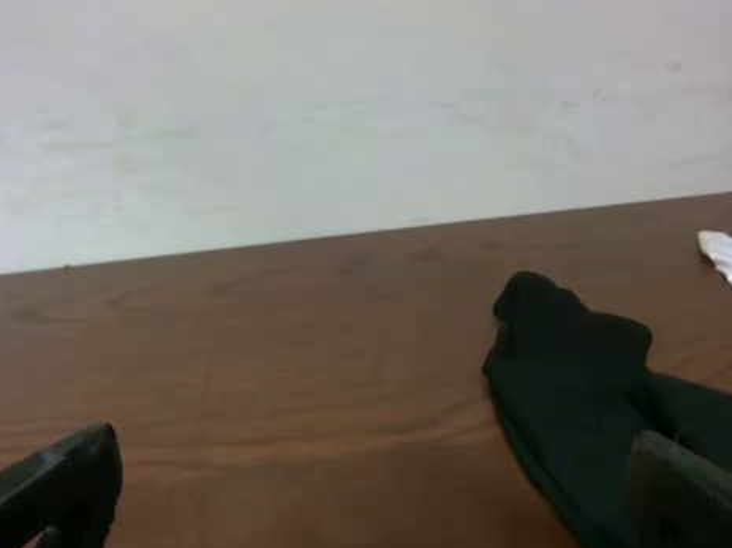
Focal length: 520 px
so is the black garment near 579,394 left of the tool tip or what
No
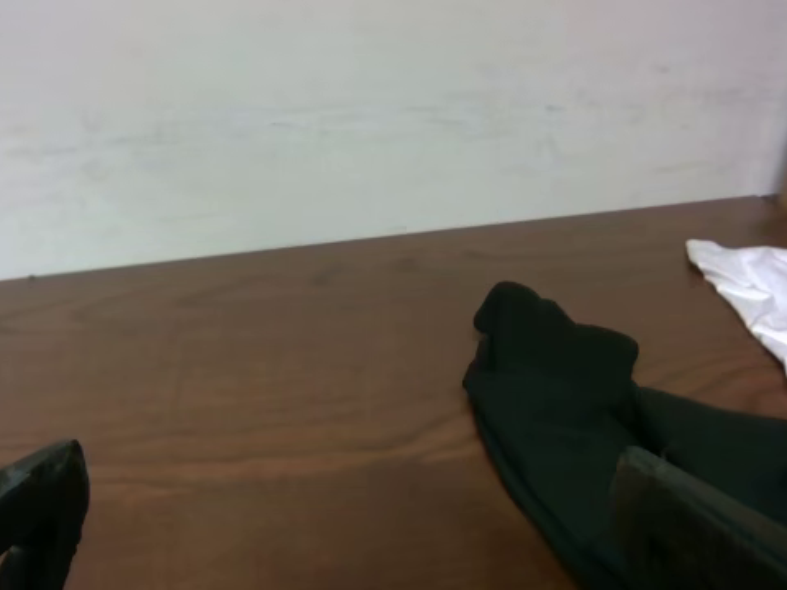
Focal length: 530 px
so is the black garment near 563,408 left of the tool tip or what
No
